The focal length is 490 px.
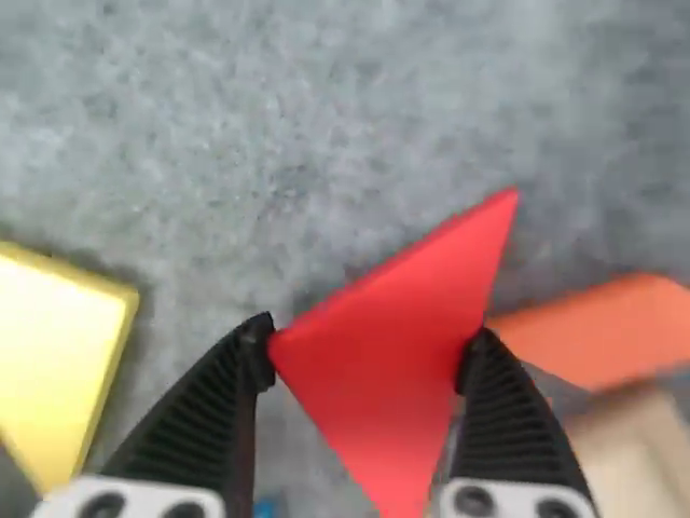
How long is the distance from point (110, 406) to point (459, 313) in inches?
4.31

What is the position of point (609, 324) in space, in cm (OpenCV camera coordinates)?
(7.4, 2.0, 13.5)

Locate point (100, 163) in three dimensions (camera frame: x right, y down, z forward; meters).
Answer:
(-0.066, -0.025, 0.137)

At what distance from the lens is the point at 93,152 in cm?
13.6

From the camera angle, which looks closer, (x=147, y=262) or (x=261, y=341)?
(x=261, y=341)

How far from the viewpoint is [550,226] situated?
0.449ft

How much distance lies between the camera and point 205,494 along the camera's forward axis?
7.3cm

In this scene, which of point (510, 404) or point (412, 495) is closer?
point (510, 404)

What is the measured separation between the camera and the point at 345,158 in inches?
5.24

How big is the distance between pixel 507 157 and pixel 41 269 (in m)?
0.128

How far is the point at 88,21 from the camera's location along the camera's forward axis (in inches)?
5.09

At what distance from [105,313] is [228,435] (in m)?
0.064

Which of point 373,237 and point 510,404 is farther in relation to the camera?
point 373,237

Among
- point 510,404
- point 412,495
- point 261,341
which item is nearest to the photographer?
point 510,404

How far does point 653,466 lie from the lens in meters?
0.145

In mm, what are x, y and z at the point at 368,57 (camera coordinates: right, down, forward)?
(8, -50, 127)

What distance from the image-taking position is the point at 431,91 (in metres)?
0.128

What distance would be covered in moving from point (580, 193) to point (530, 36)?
0.143 ft

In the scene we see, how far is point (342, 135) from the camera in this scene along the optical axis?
0.432 ft

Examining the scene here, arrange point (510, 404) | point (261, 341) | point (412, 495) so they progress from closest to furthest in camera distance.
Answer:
point (510, 404) → point (261, 341) → point (412, 495)

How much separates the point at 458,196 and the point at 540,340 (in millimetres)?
46

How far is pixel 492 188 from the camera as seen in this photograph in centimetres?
13.4

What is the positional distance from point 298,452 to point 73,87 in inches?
4.90
